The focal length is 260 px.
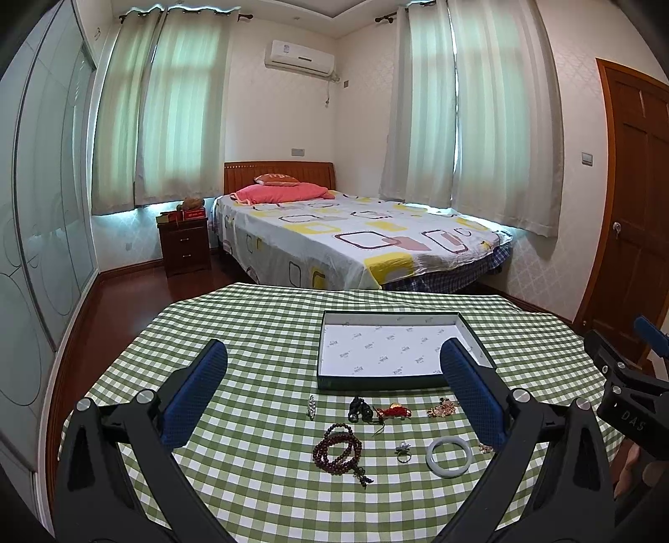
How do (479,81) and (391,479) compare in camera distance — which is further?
(479,81)

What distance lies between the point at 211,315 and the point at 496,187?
1.873 m

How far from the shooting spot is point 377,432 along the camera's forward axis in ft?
1.036

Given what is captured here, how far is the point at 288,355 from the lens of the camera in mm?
476

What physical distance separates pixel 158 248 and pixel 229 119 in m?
1.491

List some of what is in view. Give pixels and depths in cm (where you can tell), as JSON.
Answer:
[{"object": "silver pin", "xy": [310, 407], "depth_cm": 35.7}, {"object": "mirrored wardrobe", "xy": [37, 249]}, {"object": "shallow dark green box", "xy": [401, 381], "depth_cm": 38.5}, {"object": "brown bead bracelet", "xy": [337, 447]}, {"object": "red knot charm", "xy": [393, 411], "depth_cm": 34.3}, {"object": "green checked tablecloth", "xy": [259, 334], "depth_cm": 53.3}]

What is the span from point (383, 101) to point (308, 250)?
7.205ft

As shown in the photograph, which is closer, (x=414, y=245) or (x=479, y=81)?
(x=414, y=245)

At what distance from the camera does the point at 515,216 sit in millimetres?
1484

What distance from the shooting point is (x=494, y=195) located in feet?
5.069

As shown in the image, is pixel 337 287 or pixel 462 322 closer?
pixel 462 322

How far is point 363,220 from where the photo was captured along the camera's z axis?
4.721ft

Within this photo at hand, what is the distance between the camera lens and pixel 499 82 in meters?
1.206

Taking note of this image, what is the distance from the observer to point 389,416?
0.343 meters

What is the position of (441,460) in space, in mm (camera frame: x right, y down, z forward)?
(146, 262, 258)

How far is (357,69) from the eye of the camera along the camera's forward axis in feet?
7.790

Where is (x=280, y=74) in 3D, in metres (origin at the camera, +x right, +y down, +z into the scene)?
(-0.622, -2.226, 2.277)

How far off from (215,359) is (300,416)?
0.306m
